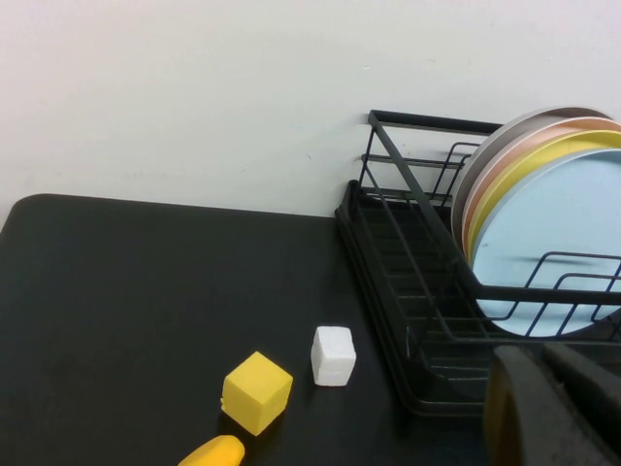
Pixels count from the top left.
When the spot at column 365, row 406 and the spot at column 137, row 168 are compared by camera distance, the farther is the spot at column 137, row 168.
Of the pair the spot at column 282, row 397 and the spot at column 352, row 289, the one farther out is the spot at column 352, row 289.
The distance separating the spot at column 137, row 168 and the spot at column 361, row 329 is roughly 313 mm.
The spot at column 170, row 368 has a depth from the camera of 478 mm.
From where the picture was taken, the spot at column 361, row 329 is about 562 mm away.
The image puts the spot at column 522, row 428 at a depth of 84 mm.
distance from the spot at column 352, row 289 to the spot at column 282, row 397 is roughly 192 mm
